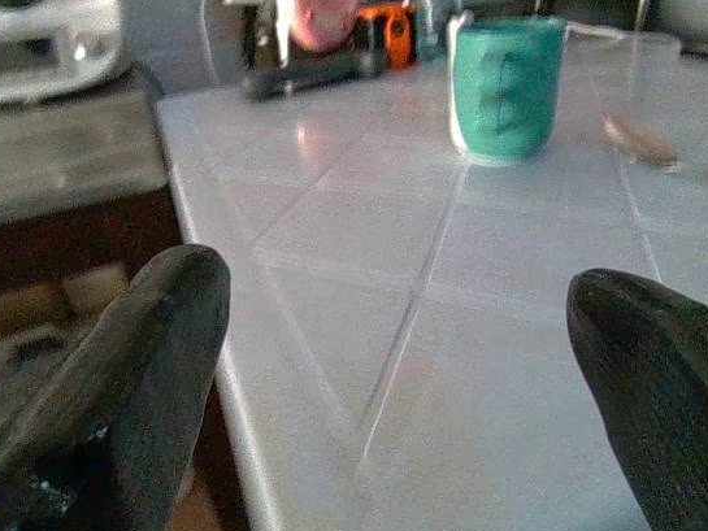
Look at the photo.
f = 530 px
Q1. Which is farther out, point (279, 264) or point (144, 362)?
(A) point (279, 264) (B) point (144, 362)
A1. (A)

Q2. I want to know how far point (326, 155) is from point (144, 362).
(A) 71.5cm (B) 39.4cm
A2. (B)

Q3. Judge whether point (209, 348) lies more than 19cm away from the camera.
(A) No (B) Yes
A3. (A)

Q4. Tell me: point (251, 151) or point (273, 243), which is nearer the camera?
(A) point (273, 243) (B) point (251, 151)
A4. (A)

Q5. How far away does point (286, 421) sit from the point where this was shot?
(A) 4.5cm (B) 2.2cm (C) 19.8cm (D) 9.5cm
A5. (C)

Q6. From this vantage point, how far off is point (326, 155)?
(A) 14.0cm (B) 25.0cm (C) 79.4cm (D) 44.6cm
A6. (D)

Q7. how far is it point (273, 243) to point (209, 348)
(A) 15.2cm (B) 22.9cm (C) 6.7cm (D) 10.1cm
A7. (B)

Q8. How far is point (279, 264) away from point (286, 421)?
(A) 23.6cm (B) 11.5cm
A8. (B)

